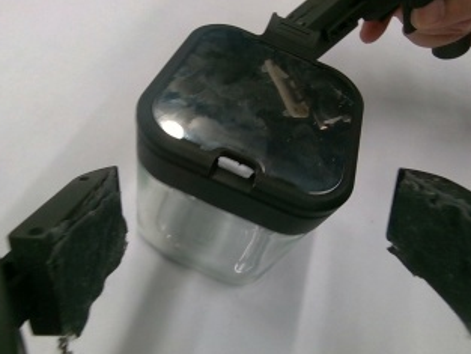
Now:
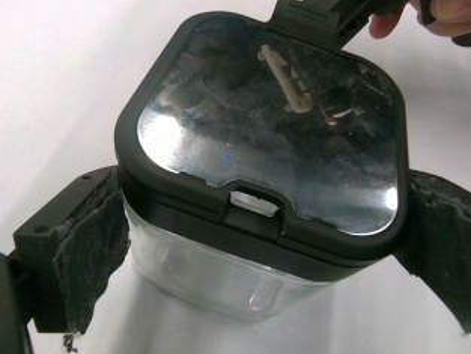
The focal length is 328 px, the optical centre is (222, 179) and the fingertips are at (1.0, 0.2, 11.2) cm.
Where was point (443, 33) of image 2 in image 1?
[423, 44]
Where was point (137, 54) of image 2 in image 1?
[152, 55]
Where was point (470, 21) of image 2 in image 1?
[444, 34]
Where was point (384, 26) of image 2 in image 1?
[373, 31]
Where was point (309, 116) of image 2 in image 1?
[282, 107]
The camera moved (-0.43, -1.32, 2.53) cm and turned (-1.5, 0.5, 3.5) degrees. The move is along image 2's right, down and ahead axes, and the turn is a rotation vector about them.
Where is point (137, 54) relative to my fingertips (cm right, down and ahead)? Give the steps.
Match in image 1: (152, 55)
Lens distortion: small
With the camera's turn undone = (152, 55) rotated by (1.5, -0.5, -3.5) degrees = (140, 49)
Shift in y = 49 − 54 = -5 px, too small to triangulate
Depth by eye ≈ 22.1 cm
Right of the camera = (x − centre x) × depth ÷ focal length = (137 − 222) × 22.1 ÷ 328 = -5.7 cm
Down from the camera = (y − centre y) × depth ÷ focal length = (54 − 179) × 22.1 ÷ 328 = -8.4 cm
Offset = (right, down, depth) − fingertips = (-5.7, -8.4, 22.1) − (1.0, 0.2, 11.2) = (-6.7, -8.6, 10.9) cm
Would the fingertips close on that exact spot? no
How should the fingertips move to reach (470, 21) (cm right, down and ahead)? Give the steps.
Match in image 1: (444, 34)
Lens distortion: small
With the camera's turn undone = (444, 34) rotated by (1.5, -0.5, -3.5) degrees = (433, 11)
Shift in x = 433 − 470 = -37 px
Pixels from centre = 433 − 222 = 211 px
Depth = (focal length × move right − pixels from centre × move ahead) ÷ shift = (328 × (-0.43) − 211 × 2.53) ÷ (-37) = (-141.04 − 533.83) ÷ (-37) = -674.87 ÷ (-37) = 18.2 cm
Right of the camera = (x − centre x) × depth ÷ focal length = (470 − 222) × 18.2 ÷ 328 = 13.8 cm
Down from the camera = (y − centre y) × depth ÷ focal length = (21 − 179) × 18.2 ÷ 328 = -8.8 cm
Offset = (right, down, depth) − fingertips = (13.8, -8.8, 18.2) − (1.0, 0.2, 11.2) = (12.8, -9.0, 7.0) cm
Would the fingertips close on that exact spot? no
